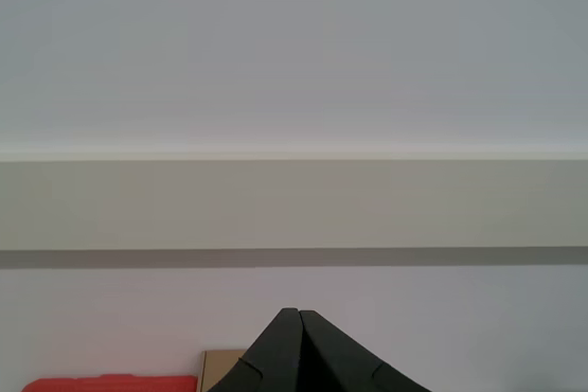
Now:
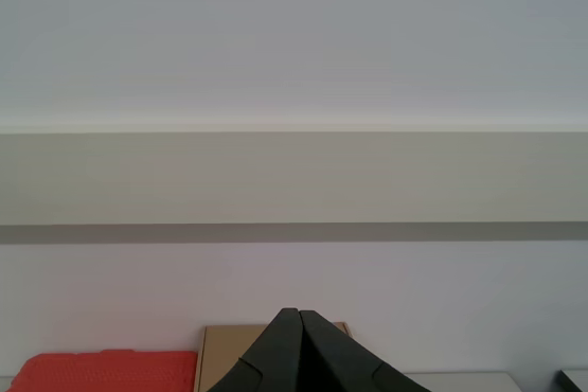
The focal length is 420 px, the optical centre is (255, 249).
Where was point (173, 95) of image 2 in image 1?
out of view
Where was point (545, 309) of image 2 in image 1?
out of view
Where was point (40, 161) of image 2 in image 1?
out of view
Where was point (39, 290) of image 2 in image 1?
out of view
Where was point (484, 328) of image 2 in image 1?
out of view
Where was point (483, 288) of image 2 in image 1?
out of view
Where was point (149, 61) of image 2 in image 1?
out of view
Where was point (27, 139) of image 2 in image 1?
out of view
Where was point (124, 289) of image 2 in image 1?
out of view
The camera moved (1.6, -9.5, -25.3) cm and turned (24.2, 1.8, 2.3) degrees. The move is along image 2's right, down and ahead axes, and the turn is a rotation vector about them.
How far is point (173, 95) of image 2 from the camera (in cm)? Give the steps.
In image 1: out of view, so can't triangulate
Estimated depth ≈ 39.2 cm
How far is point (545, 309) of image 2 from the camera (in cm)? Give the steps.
In image 1: out of view, so can't triangulate
Estimated depth ≈ 46.2 cm
